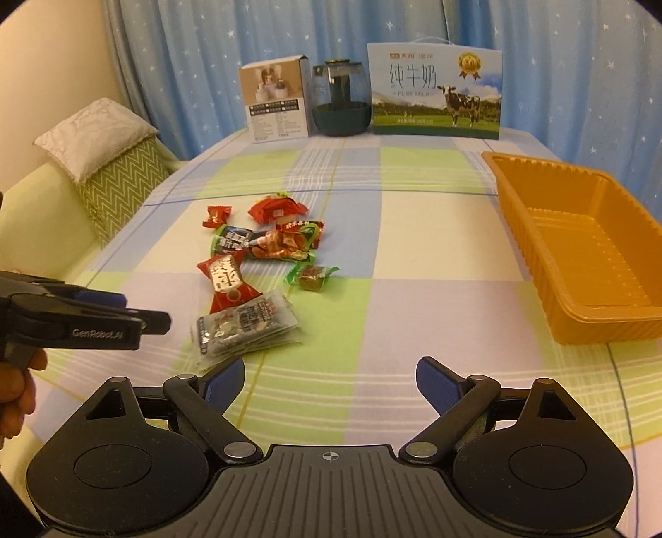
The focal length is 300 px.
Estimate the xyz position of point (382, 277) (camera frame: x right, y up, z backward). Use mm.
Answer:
(48, 8, -279)

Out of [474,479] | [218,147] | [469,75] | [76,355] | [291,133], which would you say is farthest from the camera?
[218,147]

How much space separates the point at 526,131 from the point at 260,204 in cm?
73.7

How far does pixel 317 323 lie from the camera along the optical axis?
0.814ft

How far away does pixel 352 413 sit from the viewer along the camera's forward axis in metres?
0.189

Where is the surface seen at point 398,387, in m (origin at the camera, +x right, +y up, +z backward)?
(0.046, -0.068, -0.199)

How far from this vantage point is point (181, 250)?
1.168ft

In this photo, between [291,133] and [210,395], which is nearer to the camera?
[210,395]

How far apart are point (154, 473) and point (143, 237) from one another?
444 mm

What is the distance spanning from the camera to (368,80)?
1.785 feet

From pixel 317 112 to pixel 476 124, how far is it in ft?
1.096

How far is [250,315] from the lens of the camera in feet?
0.766

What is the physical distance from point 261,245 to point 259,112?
1.481 ft

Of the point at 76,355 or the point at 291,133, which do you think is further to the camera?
the point at 291,133

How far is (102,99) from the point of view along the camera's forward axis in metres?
0.938

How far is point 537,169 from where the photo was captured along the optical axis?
0.310 meters

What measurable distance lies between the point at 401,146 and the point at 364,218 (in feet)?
0.865

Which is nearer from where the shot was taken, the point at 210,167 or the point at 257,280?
the point at 257,280

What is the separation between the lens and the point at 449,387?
0.100 metres

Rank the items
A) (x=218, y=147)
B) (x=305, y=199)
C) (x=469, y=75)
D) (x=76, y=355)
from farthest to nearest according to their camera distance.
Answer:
(x=218, y=147) > (x=469, y=75) > (x=305, y=199) > (x=76, y=355)

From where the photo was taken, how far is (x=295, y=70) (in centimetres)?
51.9

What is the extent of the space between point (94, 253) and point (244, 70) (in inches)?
40.15

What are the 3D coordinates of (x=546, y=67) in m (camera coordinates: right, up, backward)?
(0.548, 0.554, -0.486)
